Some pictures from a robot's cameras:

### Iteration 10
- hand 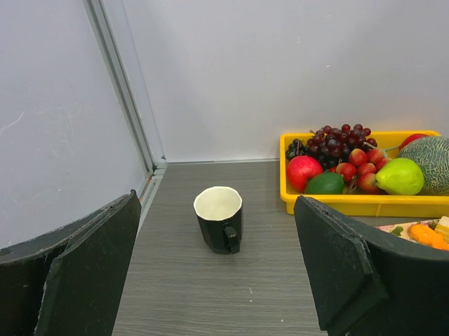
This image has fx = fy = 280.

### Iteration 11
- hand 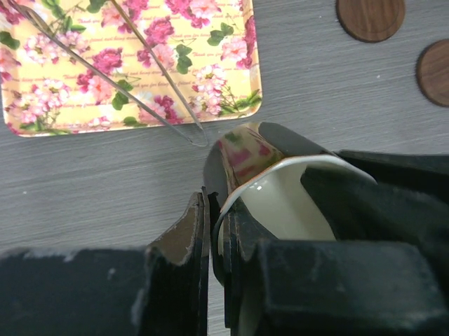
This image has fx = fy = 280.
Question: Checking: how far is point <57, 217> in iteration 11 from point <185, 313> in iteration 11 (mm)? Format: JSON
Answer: {"estimate_mm": 328}

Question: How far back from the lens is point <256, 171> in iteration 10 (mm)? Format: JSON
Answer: {"estimate_mm": 707}

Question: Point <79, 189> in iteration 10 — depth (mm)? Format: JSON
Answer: {"estimate_mm": 523}

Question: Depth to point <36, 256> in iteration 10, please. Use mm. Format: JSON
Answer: {"estimate_mm": 67}

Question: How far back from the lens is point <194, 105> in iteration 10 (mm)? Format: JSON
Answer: {"estimate_mm": 696}

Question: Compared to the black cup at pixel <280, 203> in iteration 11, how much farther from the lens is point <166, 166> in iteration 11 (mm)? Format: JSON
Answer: {"estimate_mm": 148}

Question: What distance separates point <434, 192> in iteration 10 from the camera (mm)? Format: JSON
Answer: {"estimate_mm": 507}

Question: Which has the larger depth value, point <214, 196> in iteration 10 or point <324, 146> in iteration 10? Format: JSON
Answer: {"estimate": "point <324, 146> in iteration 10"}

